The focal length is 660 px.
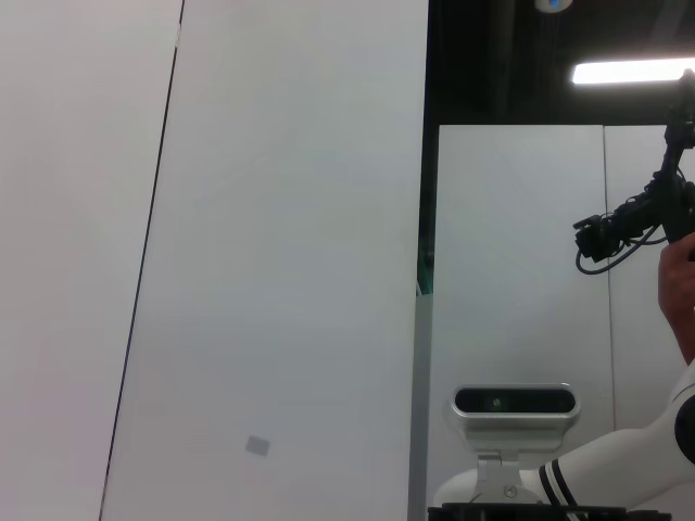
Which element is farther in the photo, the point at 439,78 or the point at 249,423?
the point at 439,78

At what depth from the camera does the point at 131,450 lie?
0.740 meters

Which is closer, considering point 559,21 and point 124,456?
point 124,456

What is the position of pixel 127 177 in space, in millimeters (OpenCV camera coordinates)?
(-250, -101, 782)

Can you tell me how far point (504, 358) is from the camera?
1.255m

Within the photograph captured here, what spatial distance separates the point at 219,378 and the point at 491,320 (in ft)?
2.221

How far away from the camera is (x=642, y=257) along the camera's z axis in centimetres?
130.5

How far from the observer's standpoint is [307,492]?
725 millimetres

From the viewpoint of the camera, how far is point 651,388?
1.215 metres

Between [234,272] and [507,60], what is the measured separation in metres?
2.843

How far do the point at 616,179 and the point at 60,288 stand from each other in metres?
1.127

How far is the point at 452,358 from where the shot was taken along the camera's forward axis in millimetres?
1261

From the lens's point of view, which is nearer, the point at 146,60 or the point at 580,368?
the point at 146,60

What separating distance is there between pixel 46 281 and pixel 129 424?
0.195 metres

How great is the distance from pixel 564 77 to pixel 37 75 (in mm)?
3100

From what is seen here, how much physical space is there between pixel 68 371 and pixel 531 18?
298.1 centimetres

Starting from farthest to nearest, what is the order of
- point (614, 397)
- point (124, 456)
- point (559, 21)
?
1. point (559, 21)
2. point (614, 397)
3. point (124, 456)

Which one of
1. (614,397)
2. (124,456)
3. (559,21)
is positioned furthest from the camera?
(559,21)

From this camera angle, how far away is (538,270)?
1.317 metres

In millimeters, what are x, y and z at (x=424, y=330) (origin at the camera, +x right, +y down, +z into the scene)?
(165, 132, 1296)

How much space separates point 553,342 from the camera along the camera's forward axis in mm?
1261

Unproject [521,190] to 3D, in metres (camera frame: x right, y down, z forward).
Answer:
(0.380, -0.153, 1.390)

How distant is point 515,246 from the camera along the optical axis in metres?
1.341
